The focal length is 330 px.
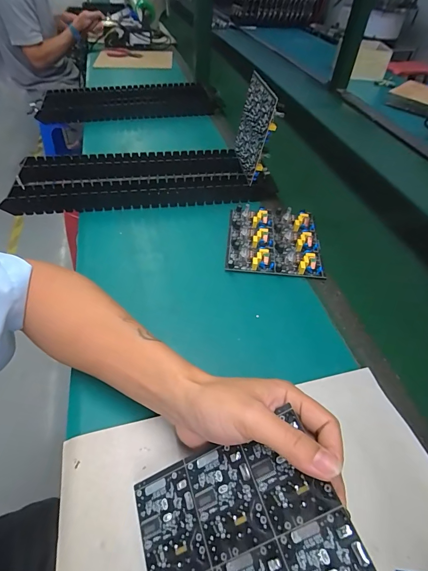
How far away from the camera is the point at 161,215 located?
1.753 ft

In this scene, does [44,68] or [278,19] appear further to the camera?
[278,19]

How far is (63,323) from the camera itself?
1.033ft

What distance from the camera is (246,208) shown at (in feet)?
1.69

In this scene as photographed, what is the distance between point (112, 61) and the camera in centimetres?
114.4

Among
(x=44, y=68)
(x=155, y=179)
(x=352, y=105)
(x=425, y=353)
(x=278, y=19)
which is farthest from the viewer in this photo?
(x=278, y=19)

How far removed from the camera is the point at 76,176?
1.896ft

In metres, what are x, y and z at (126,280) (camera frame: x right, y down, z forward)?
(-0.119, -0.007, 0.451)

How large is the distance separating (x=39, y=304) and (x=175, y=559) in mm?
244

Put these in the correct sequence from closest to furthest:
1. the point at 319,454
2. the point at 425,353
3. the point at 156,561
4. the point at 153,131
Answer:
the point at 319,454
the point at 156,561
the point at 425,353
the point at 153,131

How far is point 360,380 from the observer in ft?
1.11

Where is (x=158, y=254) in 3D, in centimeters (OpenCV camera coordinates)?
(-7.9, -4.5, 47.3)

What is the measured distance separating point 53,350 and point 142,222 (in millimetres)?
258

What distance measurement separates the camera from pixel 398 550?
252mm

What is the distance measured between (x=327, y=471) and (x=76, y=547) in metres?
0.20

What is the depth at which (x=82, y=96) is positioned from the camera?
822 mm

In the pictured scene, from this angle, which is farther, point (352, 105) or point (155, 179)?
point (352, 105)

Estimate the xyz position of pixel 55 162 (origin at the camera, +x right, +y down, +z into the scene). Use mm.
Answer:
(-279, -216, 583)

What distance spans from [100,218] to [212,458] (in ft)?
1.39

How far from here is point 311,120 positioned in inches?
32.15

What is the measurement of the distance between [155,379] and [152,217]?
32.3 cm

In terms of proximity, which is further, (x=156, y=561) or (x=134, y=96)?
(x=134, y=96)

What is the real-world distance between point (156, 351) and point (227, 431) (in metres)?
0.10
